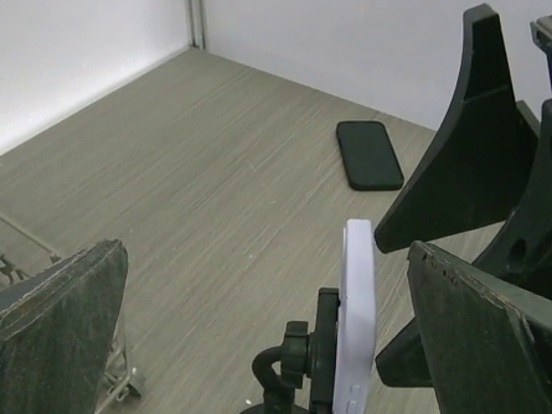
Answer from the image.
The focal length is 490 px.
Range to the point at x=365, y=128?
742 millimetres
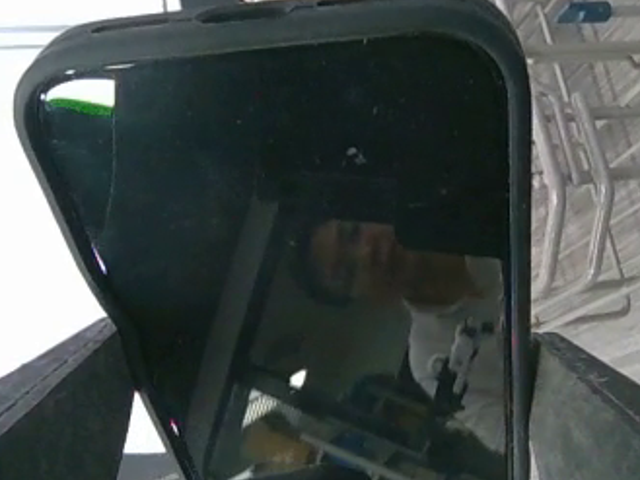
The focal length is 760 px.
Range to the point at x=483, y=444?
148 millimetres
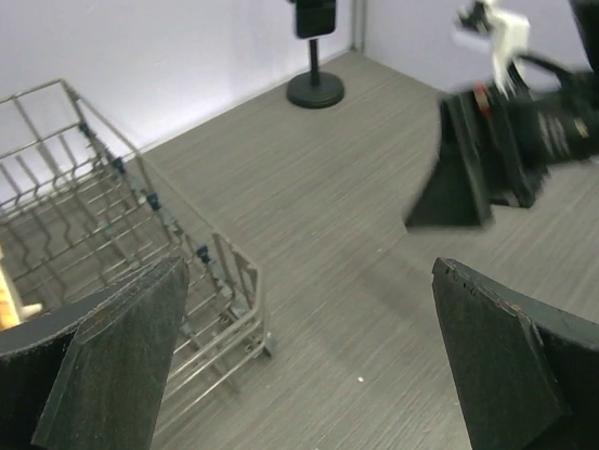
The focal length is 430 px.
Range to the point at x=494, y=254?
532 millimetres
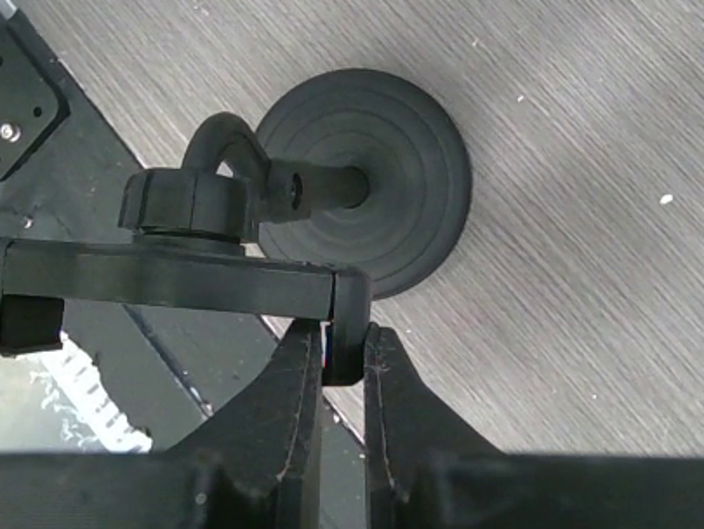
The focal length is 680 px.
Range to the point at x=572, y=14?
307 millimetres
